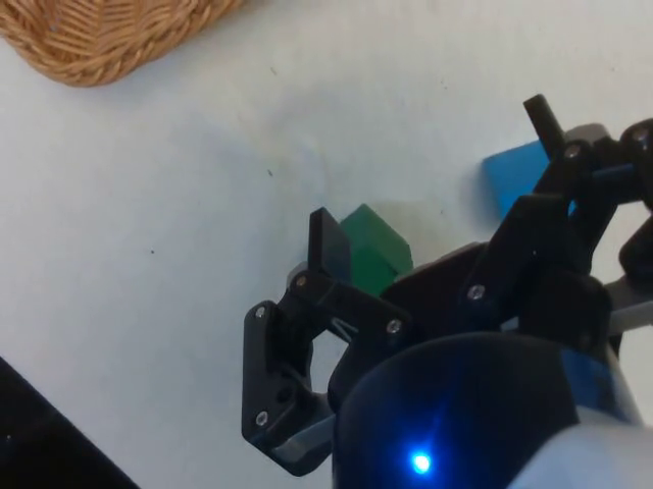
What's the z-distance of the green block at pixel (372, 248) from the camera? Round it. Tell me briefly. 39 cm or so.
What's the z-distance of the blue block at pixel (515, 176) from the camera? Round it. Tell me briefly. 38 cm or so.
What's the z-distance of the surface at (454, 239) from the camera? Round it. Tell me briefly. 45 cm or so.
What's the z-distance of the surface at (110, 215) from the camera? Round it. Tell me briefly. 44 cm or so.
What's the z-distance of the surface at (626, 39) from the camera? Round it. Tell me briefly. 36 cm or so.
